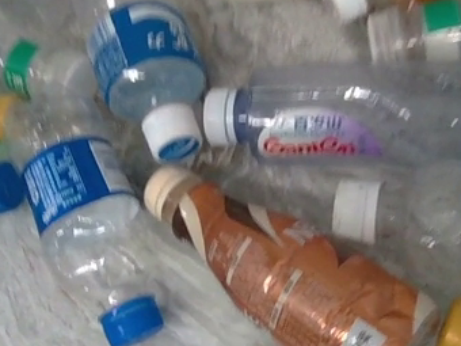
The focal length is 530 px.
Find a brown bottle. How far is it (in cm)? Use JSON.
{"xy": [303, 293], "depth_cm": 22.7}
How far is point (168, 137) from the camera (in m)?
0.291
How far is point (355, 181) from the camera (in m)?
0.258
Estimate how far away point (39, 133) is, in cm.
30.3
